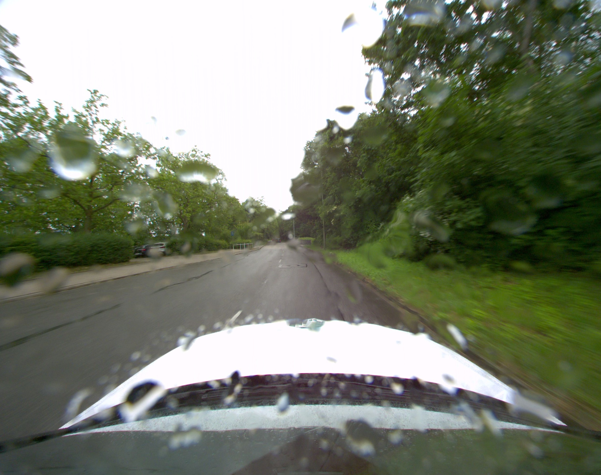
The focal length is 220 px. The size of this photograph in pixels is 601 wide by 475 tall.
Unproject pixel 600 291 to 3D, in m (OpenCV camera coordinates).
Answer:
(4.72, 0.87, 3.59)

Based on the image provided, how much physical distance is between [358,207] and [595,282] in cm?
1345

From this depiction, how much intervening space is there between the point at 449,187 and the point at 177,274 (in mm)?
11983

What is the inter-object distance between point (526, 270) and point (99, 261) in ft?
69.6

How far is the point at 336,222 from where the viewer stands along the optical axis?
21353 millimetres

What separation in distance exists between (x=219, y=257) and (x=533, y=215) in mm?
21743

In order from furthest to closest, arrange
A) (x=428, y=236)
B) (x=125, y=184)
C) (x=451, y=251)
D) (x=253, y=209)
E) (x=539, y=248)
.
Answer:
(x=253, y=209) > (x=125, y=184) > (x=428, y=236) > (x=451, y=251) > (x=539, y=248)

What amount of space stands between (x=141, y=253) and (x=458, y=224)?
29.5 m

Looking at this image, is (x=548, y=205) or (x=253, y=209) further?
(x=253, y=209)

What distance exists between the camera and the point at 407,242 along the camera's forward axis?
8551 millimetres

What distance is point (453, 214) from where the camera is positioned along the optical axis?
19.6 ft

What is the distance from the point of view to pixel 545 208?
5.79m

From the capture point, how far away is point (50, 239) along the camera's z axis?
11.9m

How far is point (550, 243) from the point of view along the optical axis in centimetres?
499

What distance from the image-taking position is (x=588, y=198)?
444 cm

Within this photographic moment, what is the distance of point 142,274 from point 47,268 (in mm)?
4646

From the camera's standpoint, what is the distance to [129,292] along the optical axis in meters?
7.12

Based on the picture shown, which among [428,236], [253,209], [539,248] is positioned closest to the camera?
[539,248]

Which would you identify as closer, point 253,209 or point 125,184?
point 125,184

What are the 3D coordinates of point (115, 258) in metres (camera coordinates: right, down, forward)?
(-13.05, 1.53, 15.47)

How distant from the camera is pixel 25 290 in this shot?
7987 millimetres

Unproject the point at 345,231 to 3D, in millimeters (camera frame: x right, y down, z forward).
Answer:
(3344, -403, 18543)

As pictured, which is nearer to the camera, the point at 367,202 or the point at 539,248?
the point at 539,248
